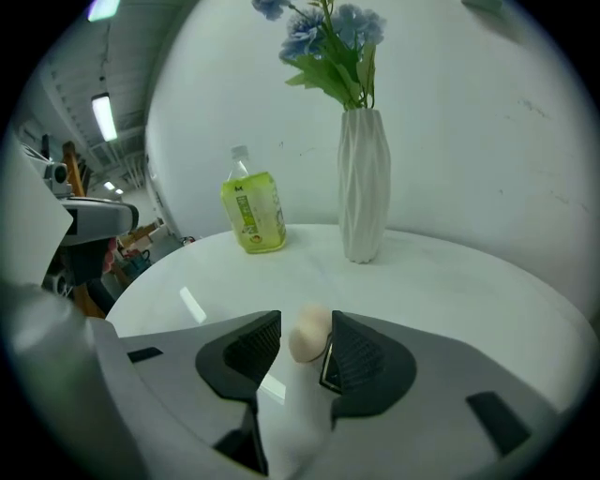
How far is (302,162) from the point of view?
1.121 ft

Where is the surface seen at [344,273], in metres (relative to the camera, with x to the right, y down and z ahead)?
(0.064, 0.047, 0.214)

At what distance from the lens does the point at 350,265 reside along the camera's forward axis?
8.86 inches

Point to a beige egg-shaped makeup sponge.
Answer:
[309,333]

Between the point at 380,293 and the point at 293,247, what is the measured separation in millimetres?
183

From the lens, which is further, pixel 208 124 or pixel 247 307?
pixel 208 124

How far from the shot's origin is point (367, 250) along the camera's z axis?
20.3cm

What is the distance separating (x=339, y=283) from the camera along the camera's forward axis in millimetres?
198

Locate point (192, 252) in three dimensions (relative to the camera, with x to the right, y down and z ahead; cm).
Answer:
(-31.9, 2.8, 34.8)

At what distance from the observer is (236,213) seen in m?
0.243

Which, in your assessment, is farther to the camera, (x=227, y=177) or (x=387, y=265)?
(x=227, y=177)

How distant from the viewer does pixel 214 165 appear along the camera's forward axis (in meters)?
0.558

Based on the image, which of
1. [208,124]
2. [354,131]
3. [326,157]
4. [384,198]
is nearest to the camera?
[354,131]

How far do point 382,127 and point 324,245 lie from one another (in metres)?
0.219

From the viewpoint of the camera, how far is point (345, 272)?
0.704 ft

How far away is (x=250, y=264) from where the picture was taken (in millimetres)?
266

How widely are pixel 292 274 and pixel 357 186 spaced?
16.2 centimetres

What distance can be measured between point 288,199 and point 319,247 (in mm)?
214
